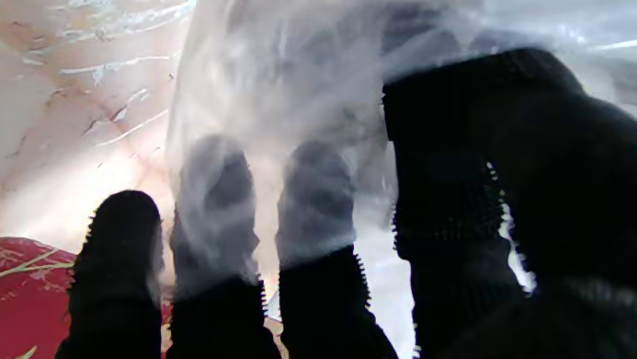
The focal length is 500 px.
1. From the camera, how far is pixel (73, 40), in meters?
About 0.272m from the camera.
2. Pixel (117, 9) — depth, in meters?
Roughly 0.296m.
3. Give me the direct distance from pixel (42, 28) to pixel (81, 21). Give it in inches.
1.0in
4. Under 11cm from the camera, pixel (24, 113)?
No.
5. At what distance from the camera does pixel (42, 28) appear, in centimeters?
About 25.3cm from the camera.
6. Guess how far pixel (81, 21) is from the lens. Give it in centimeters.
Looks like 27.3cm.
